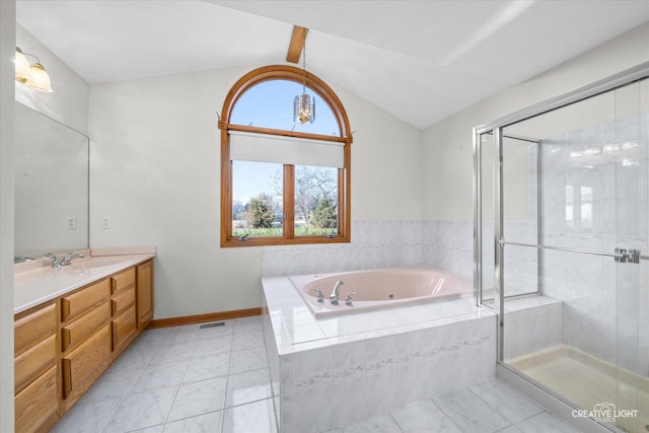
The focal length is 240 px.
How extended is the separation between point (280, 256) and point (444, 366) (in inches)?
71.6

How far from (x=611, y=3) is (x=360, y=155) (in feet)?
6.86

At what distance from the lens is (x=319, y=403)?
1.26 m

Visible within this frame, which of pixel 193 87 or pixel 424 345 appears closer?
pixel 424 345

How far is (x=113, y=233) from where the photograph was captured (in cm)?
230

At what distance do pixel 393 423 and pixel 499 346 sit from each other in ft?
3.04

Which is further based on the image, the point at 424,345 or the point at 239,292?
the point at 239,292

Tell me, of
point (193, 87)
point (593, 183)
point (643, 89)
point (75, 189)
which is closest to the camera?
point (643, 89)

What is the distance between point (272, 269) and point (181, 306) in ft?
3.19

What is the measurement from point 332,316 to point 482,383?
1105 millimetres

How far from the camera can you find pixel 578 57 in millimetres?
1704

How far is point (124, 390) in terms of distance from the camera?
1.57 meters

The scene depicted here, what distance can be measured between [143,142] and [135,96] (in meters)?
0.45

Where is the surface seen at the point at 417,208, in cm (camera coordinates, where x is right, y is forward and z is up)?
(125, 327, 11)

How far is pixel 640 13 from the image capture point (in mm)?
1344

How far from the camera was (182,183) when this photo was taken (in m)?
2.48

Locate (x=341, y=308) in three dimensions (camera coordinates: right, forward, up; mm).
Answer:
(116, 1687, -642)

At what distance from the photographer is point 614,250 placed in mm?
1353

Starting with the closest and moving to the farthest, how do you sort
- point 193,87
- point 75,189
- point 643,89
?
point 643,89 < point 75,189 < point 193,87

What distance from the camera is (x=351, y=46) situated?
230 centimetres

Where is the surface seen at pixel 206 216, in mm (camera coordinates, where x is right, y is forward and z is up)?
(-1243, 2549, 0)

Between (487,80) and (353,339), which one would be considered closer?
(353,339)

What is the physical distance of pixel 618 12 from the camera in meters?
1.35
